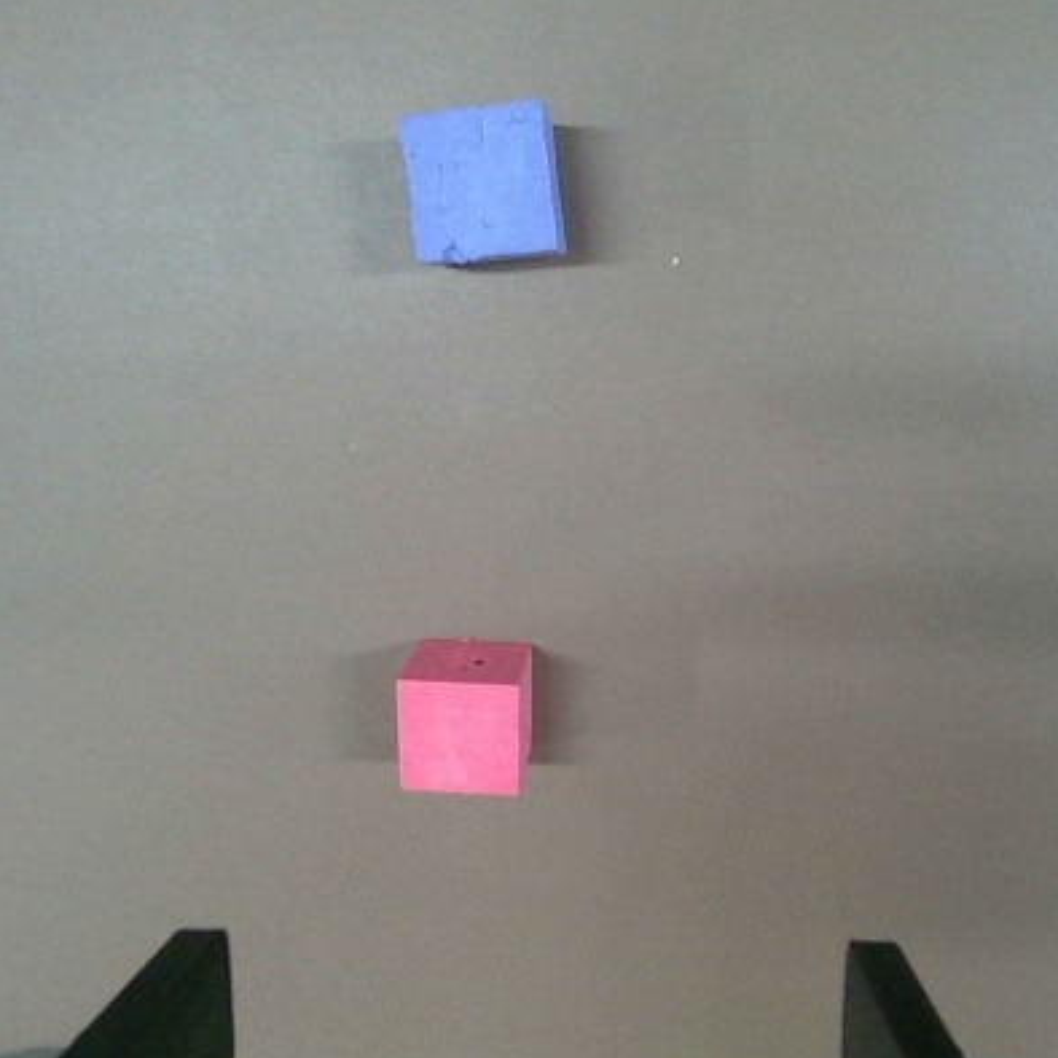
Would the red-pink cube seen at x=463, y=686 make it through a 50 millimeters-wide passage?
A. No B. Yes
A
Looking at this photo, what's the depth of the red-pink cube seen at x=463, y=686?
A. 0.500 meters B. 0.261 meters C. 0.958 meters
A
